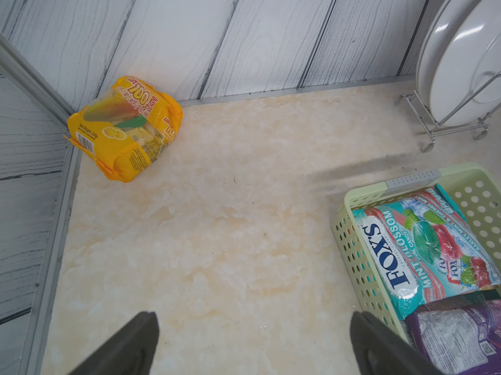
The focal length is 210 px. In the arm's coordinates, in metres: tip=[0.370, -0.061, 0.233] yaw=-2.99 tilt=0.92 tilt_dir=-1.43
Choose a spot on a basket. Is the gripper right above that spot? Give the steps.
Basket: at (466, 180)
Going straight down, the gripper lands at: (246, 310)
Offset right in the image ≈ 0.322 m
Offset up in the image ≈ 0.160 m
Image right, in the arm's axes = (cos(yaw), sin(yaw)) = (cos(-2.99), sin(-2.99)) = (-0.989, -0.151)
Image up, in the arm's axes = (-sin(yaw), cos(yaw)) = (0.151, -0.989)
Move = offset right × image right + offset up × image up = 0.322 × (-0.989, -0.151) + 0.160 × (0.151, -0.989) = (-0.294, -0.207) m
Goal = tip + move = (0.370, -0.061) + (-0.294, -0.207) = (0.076, -0.268) m
Length of the move = √((-0.294)² + (-0.207)²) = 0.360 m
Lined up (within 0.02 m)? 0.360 ≥ 0.02, so no
